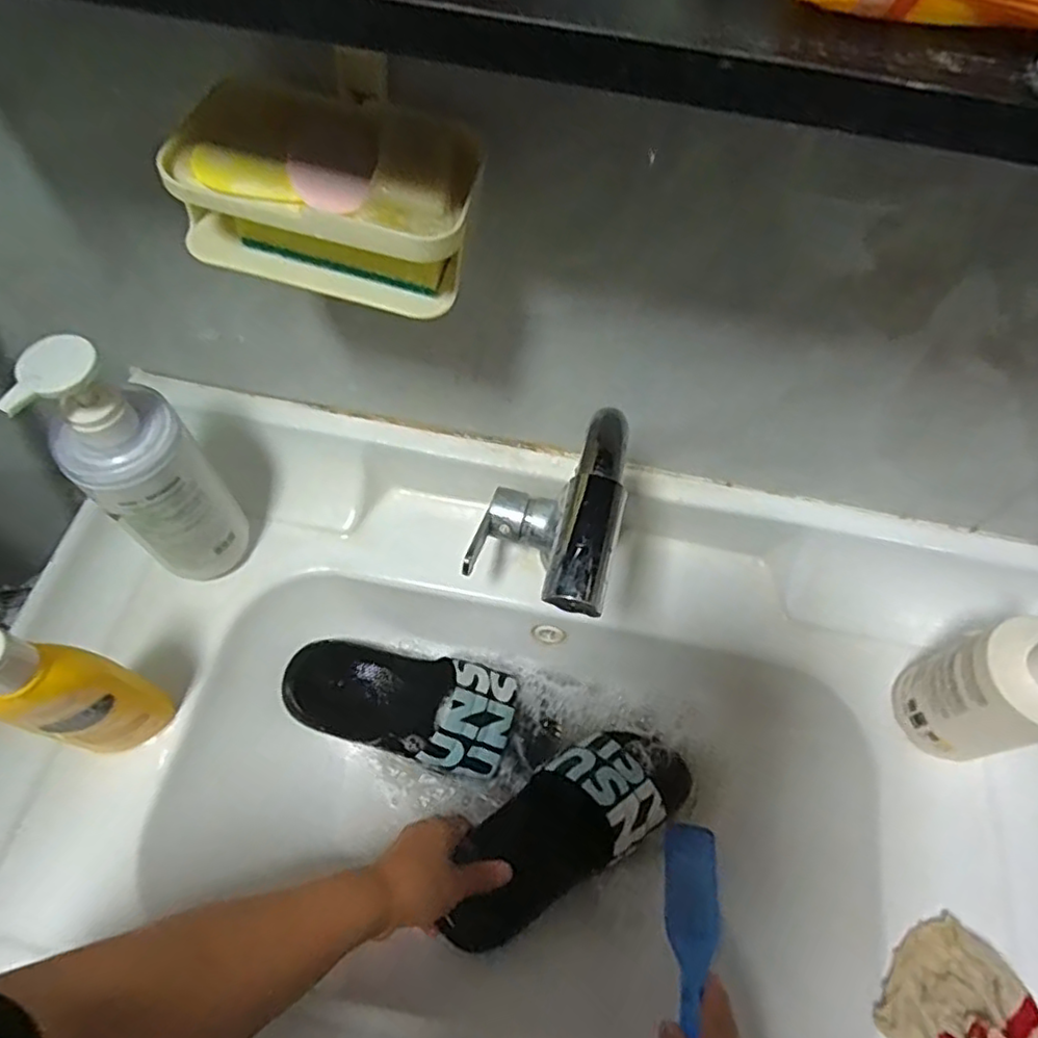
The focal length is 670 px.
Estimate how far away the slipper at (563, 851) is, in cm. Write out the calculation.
Edge pixels: (437, 928), (677, 753)
Physical span across the view ≈ 24.6 cm
Span in pixels = √((677 − 437)² + (928 − 753)²) = 297 px
Depth = focal length × physical span ÷ span in pixels = 670 × 24.6 ÷ 297 = 55.5 cm
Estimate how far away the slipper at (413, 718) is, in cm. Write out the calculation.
Edge pixels: (280, 687), (513, 727)
Physical span across the view ≈ 20.9 cm
Span in pixels = √((513 − 280)² + (727 − 687)²) = 236 px
Depth = focal length × physical span ÷ span in pixels = 670 × 20.9 ÷ 236 = 59.3 cm
